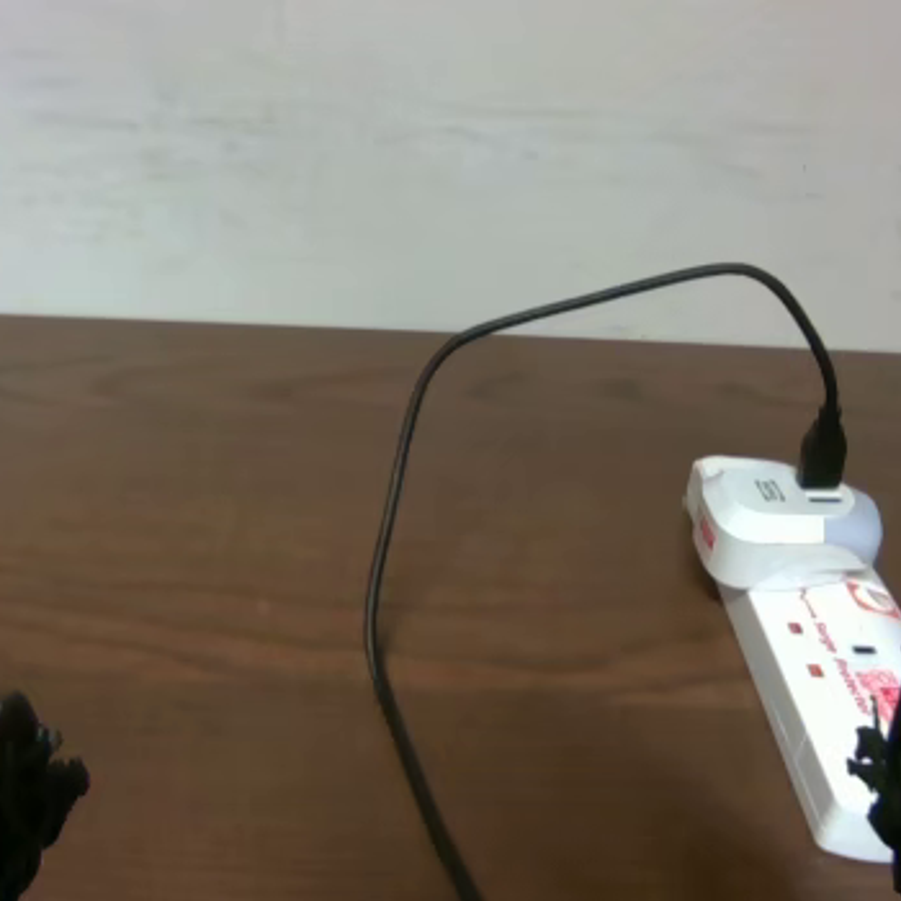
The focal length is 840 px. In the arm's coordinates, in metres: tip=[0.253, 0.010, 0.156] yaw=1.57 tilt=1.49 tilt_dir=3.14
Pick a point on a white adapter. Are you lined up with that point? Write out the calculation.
White adapter: pixel (783, 536)
Where the gripper would land, going straight down: below the picture
Offset right in the picture ≈ 0.133 m
Offset up in the picture ≈ 0.207 m
Picture right, in the arm's axes = (cos(yaw), sin(yaw)) = (cos(1.57), sin(1.57)) = (0.001, 1.000)
Picture up, in the arm's axes = (-sin(yaw), cos(yaw)) = (-1.000, 0.001)
Move = offset right × picture right + offset up × picture up = 0.133 × (0.001, 1.000) + 0.207 × (-1.000, 0.001) = (-0.207, 0.133) m
Target = tip + move = (0.253, 0.010) + (-0.207, 0.133) = (0.046, 0.143) m
Length of the move = √((-0.207)² + 0.133²) = 0.246 m
Lined up (within 0.02 m)? 0.246 ≥ 0.02, so no
